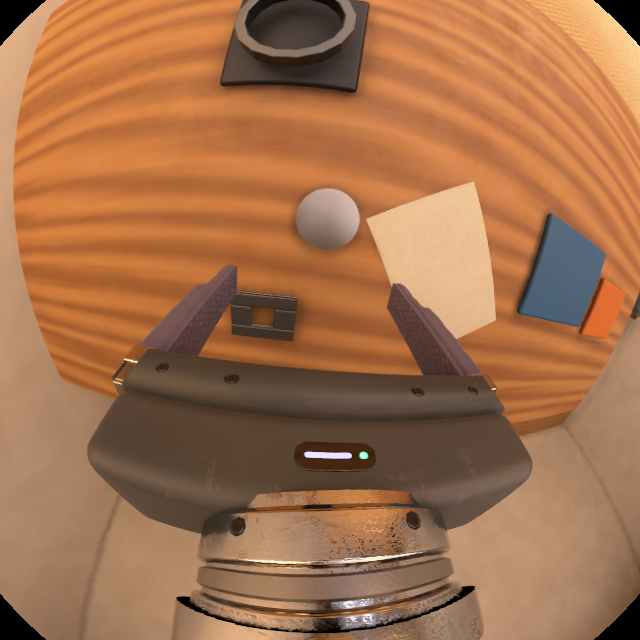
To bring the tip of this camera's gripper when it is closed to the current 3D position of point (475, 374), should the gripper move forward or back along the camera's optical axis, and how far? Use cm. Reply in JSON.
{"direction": "back", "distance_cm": 10.4}

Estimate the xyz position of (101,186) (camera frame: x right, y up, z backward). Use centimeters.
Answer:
(-27.7, 16.9, -20.4)

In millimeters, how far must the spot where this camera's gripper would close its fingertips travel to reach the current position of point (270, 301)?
91

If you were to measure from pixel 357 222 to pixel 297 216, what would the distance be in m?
0.061

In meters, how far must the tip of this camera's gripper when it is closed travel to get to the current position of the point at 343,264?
0.081

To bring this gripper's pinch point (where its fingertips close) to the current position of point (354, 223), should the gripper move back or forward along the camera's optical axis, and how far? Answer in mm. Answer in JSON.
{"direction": "forward", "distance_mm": 37}

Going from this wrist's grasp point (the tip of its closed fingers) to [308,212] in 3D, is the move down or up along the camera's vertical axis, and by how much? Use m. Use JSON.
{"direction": "up", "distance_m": 0.080}

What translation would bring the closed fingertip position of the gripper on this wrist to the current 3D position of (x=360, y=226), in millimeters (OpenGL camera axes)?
(47, 71, -47)

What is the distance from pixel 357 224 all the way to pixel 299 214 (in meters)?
0.060

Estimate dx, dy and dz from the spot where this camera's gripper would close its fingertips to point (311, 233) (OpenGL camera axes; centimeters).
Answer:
(-0.4, 6.0, -4.2)

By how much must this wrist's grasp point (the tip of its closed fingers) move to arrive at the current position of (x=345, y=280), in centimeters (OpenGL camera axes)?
(3.3, 1.7, -7.6)

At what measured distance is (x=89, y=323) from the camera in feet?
0.978

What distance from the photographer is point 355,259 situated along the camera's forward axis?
0.888 ft

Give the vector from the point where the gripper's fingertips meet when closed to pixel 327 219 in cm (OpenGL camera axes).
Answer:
(1.2, 7.3, -3.5)

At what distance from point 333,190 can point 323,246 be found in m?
0.059

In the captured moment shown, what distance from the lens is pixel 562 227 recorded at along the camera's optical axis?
0.745 ft

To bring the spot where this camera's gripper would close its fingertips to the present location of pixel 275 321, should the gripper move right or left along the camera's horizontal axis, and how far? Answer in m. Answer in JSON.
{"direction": "left", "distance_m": 0.048}

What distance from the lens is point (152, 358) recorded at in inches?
2.81

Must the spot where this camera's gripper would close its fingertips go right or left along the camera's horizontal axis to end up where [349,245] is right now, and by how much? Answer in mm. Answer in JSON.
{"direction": "right", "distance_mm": 36}

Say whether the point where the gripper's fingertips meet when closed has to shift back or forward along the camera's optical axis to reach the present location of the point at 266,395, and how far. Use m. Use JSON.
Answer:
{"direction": "back", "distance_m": 0.139}
